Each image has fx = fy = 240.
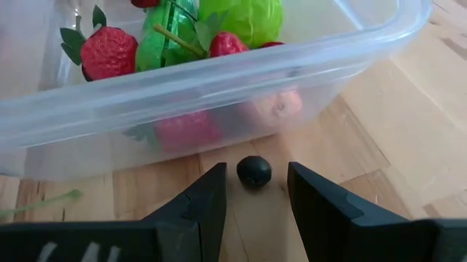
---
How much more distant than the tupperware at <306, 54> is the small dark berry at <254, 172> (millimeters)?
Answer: ~36 millimeters
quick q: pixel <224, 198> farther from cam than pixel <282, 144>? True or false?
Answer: False
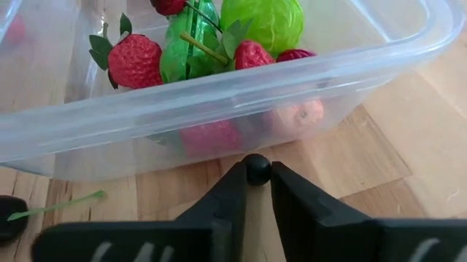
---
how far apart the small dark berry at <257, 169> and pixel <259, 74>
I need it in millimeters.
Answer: ~53 millimeters
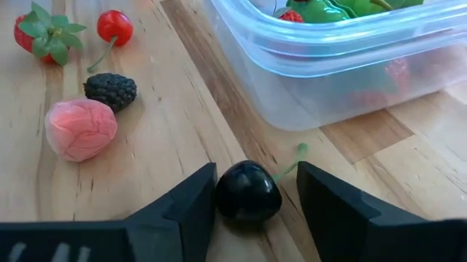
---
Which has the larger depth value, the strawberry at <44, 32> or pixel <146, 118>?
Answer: The strawberry at <44, 32>
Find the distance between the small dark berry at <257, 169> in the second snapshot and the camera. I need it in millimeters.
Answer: ~107 millimeters
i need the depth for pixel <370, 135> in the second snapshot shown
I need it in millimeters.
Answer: ~125 millimeters
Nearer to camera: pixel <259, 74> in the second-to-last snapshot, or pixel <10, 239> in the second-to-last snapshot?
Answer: Pixel <259, 74> in the second-to-last snapshot
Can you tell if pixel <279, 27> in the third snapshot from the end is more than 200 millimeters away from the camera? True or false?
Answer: False
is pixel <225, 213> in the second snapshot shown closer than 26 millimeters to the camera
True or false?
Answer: False
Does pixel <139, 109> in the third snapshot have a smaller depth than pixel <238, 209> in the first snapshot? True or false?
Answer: False
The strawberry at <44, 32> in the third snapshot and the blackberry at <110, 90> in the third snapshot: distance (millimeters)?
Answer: ~83 millimeters
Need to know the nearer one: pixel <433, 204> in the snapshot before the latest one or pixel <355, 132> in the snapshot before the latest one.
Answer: Pixel <433, 204> in the snapshot before the latest one
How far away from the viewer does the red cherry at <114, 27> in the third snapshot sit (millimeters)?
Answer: ~175 millimeters
